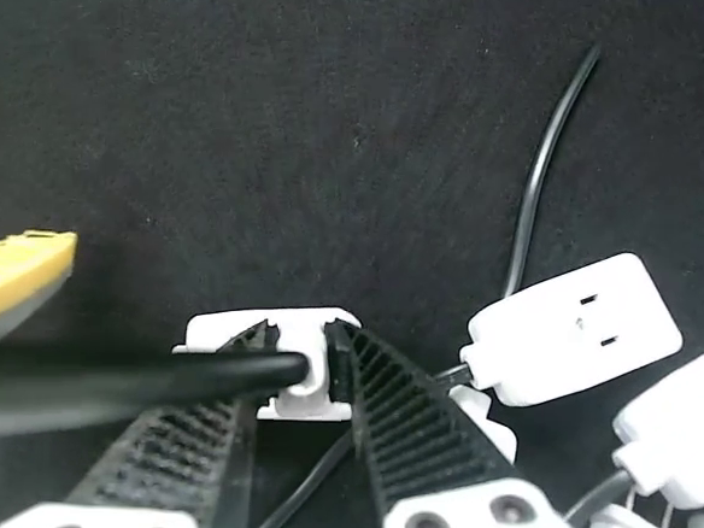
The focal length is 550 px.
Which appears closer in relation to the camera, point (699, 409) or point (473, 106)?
point (699, 409)

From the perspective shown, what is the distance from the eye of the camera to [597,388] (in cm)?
16.1

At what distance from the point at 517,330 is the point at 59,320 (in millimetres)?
143

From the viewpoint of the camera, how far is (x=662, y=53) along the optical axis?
18.9 cm

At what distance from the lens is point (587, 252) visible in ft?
0.564

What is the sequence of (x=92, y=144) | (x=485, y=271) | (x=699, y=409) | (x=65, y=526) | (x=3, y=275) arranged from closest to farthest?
(x=65, y=526) < (x=3, y=275) < (x=699, y=409) < (x=485, y=271) < (x=92, y=144)

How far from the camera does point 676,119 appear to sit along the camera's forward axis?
18.2cm

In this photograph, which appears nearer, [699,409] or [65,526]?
[65,526]

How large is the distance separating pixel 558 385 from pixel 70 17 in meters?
0.218

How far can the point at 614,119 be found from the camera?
18.3 cm

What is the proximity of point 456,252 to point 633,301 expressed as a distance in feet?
0.169

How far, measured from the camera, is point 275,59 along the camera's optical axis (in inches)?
7.85

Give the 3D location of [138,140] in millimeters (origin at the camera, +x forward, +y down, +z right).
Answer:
(195, -44, -76)

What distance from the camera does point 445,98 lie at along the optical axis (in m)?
0.190

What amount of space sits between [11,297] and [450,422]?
87 millimetres

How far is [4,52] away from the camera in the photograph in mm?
210

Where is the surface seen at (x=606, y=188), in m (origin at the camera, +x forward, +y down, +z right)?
(0.177, -0.024, 0.081)

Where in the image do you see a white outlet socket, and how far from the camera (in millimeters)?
(312, 405), 127 millimeters
